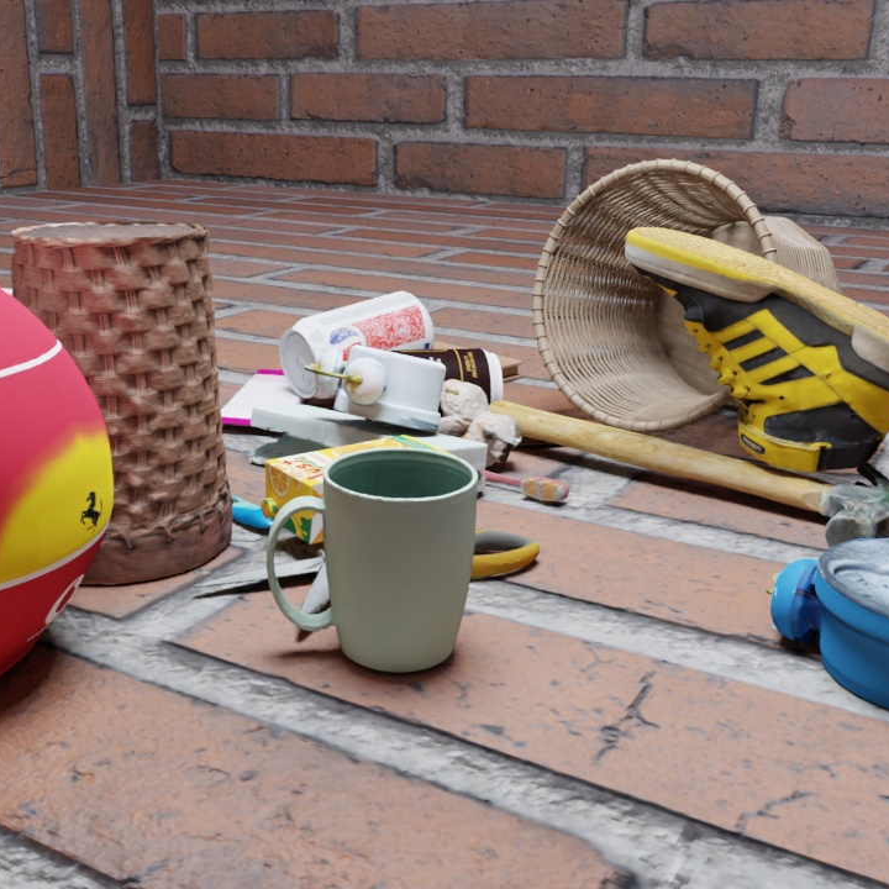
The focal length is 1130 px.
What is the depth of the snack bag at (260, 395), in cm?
108.3
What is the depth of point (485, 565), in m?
0.73
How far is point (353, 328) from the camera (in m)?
1.04
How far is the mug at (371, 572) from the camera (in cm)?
60.8
